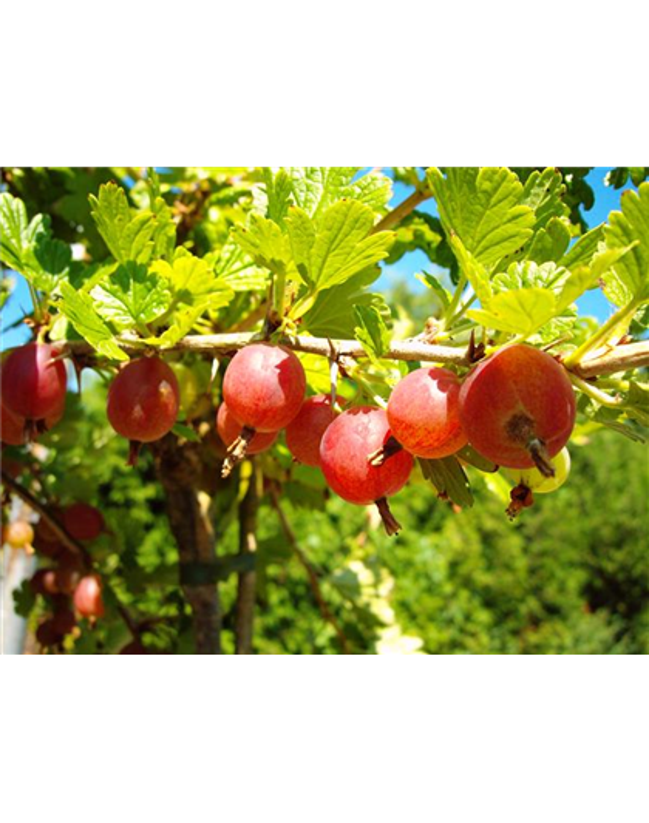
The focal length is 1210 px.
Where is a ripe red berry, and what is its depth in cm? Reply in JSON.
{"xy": [261, 394], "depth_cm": 26.5}
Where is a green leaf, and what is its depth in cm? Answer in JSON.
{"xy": [482, 210], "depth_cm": 26.6}
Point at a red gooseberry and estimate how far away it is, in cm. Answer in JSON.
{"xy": [357, 465], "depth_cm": 25.8}
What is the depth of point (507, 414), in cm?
23.5
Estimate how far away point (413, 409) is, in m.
0.247
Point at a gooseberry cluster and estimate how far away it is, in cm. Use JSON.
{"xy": [410, 422], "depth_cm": 24.7}
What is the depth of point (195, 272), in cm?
28.6
